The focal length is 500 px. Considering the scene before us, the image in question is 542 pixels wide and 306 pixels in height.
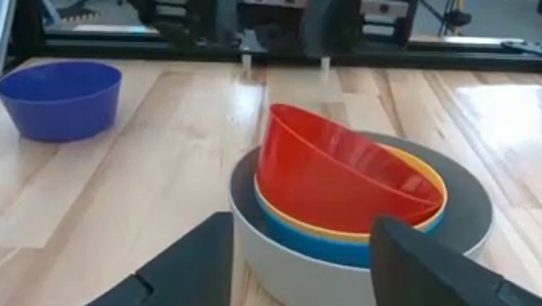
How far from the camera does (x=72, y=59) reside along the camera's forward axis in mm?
687

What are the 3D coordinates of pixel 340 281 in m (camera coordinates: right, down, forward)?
(0.035, 0.064, 0.251)

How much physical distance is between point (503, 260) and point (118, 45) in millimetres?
550

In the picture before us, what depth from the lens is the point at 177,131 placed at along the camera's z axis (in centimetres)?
49.7

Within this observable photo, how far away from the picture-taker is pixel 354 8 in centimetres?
31.7

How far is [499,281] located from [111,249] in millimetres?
301

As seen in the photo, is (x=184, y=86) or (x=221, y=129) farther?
(x=184, y=86)

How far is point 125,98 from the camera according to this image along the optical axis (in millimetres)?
565

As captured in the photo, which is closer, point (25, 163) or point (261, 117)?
point (25, 163)

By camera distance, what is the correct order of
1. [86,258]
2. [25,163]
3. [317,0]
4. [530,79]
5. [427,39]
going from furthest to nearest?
[427,39] → [530,79] → [25,163] → [86,258] → [317,0]

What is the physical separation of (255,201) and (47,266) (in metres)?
0.14

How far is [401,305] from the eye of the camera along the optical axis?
0.09 metres

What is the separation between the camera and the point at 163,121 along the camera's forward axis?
1.688ft

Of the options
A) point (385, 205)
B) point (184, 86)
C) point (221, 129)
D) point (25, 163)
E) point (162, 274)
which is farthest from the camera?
point (184, 86)

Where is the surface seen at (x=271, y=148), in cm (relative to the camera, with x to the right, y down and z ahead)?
(0.0, -0.3, 27.7)

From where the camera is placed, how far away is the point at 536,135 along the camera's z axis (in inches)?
20.07

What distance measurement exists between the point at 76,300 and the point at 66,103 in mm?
208

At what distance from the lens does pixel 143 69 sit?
65.2cm

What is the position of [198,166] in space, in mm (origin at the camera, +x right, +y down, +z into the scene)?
(-63, 12, 437)

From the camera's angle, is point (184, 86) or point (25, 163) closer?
point (25, 163)

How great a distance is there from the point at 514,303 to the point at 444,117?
50.3cm

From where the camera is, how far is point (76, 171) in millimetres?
422

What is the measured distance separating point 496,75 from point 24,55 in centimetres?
63.7
